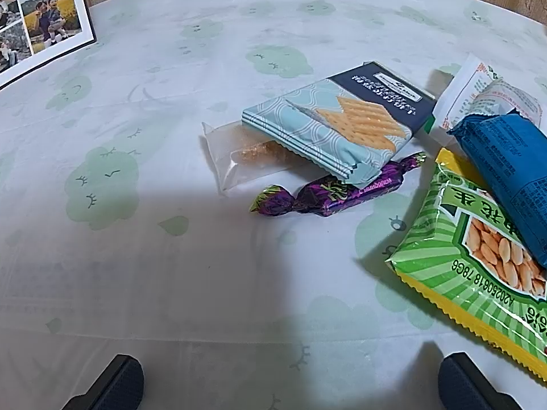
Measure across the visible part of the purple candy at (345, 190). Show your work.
Physical size ≈ 6.9 cm
Opposite edges: (255, 211), (404, 177)
Size in pixels = sqrt((404 - 255)^2 + (211 - 177)^2) = 153 px
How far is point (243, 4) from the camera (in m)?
0.35
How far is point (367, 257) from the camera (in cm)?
13.7
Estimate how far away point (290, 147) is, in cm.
13.3
